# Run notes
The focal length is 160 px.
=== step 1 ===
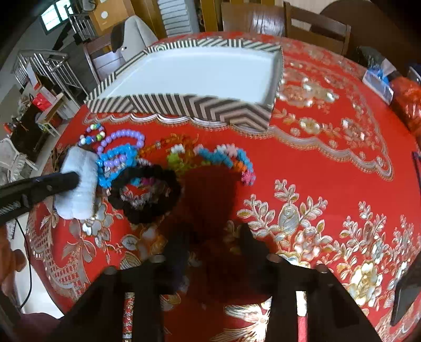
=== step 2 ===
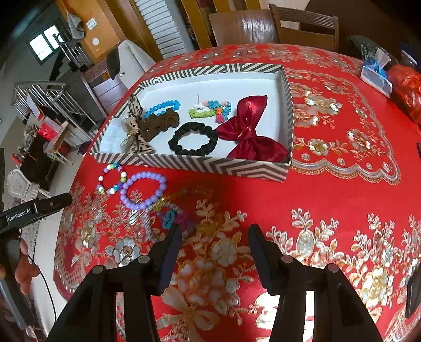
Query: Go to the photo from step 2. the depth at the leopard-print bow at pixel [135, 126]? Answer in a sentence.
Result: The depth is 245 mm.
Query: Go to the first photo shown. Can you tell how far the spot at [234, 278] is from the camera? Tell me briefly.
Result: Close to 107 mm.
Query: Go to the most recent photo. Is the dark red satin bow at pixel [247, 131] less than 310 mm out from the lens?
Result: Yes
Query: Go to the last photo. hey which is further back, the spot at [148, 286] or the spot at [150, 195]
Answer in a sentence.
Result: The farther one is the spot at [150, 195].
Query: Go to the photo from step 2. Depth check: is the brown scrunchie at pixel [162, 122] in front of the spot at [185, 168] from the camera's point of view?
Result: No
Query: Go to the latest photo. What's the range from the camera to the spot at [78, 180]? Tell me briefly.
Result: 277 mm, roughly.
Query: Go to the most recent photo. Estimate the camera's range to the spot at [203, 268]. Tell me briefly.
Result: Looks like 148 mm.
